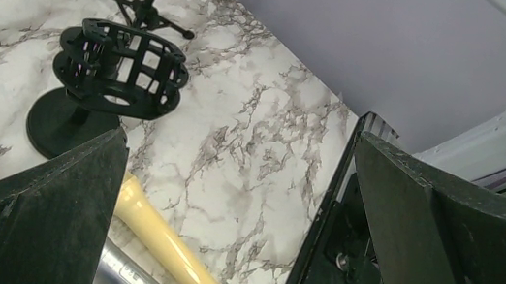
Q1. If something struck the cream microphone seen at (166,245) on its right as seen in the photo, would the cream microphone seen at (166,245) move toward the edge or the middle of the frame?
A1. the edge

Q2. If the gripper shifted slightly left, as seen from its camera, would its distance to the cream microphone seen at (166,245) become smaller or larger?
A2. smaller

